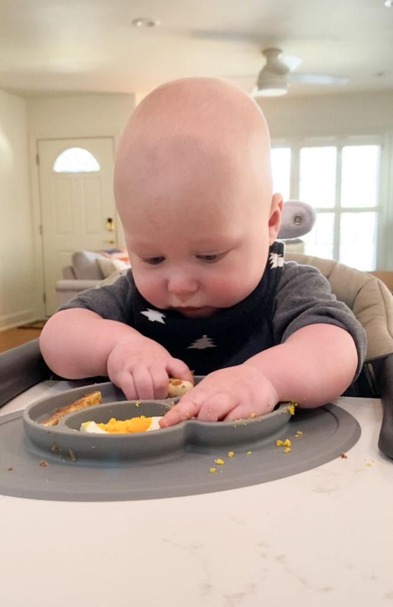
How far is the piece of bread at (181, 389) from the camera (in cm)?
56.7
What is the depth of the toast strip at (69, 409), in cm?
53.4
